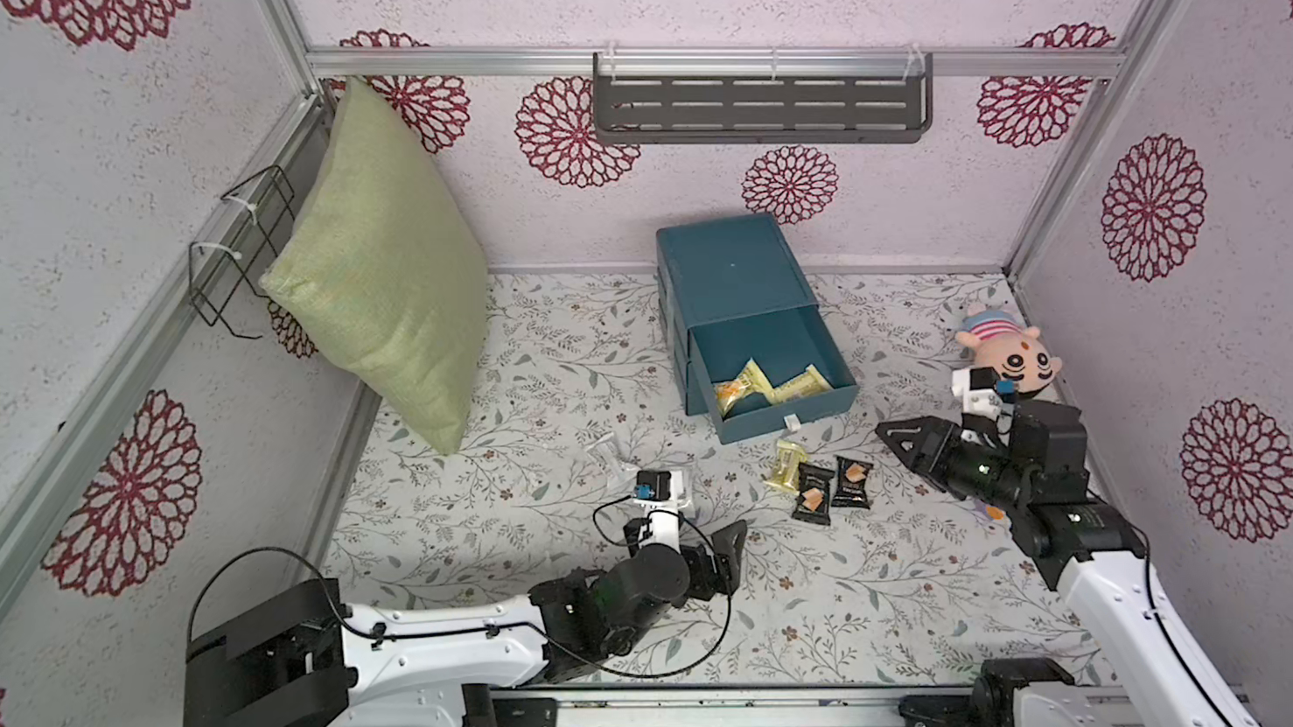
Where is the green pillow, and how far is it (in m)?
(405, 309), 0.865 m
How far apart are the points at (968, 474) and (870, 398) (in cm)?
37.8
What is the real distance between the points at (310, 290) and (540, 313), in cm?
47.6
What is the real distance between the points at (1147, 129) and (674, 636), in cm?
97.2
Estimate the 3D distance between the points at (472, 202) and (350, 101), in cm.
28.2
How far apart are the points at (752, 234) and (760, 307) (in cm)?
14.3
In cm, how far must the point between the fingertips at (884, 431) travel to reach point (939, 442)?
10.9
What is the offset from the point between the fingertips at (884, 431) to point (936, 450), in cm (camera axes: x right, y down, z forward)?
2.1, 0.4, -10.8
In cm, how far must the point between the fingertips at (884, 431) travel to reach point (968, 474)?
12.9
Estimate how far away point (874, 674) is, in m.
0.80
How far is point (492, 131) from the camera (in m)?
1.06
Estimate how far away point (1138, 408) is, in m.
0.97
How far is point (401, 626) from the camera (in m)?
0.49
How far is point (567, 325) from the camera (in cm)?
116.6
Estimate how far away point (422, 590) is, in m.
0.87
